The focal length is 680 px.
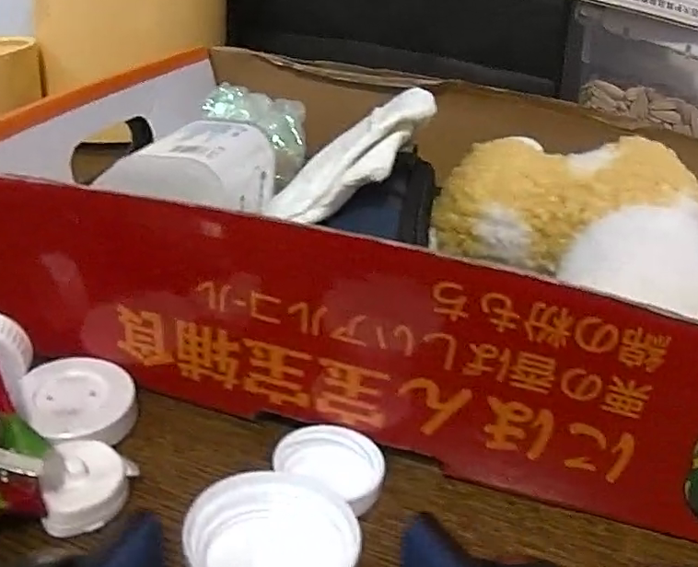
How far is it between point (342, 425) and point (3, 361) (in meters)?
0.108

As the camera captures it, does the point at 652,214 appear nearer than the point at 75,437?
No

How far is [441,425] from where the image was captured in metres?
0.185

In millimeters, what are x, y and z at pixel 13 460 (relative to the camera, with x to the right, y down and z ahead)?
(-83, 43, 151)

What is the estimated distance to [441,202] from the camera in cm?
25.9

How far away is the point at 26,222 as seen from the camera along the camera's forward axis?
19.4 centimetres

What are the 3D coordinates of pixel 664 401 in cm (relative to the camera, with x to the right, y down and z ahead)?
(8.1, 2.8, 15.9)

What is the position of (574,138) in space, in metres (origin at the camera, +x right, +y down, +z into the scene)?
(0.124, -0.081, 0.357)

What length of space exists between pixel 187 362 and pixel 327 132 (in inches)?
9.07

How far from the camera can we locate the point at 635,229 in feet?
0.646

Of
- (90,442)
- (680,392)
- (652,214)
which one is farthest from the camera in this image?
(652,214)

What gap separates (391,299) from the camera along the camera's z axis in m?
0.170

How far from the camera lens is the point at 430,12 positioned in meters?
0.481

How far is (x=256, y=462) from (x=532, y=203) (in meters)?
0.127

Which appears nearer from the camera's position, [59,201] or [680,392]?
[680,392]

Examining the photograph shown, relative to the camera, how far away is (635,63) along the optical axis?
0.429 m

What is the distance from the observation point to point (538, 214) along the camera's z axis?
0.229m

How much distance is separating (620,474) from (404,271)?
83mm

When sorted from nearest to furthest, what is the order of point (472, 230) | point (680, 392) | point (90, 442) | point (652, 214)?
point (680, 392)
point (90, 442)
point (652, 214)
point (472, 230)

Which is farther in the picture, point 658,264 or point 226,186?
point 226,186

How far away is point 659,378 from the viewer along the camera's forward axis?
15.7 cm

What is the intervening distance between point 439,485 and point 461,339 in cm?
5.0

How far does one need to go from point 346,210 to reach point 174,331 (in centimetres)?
7.2
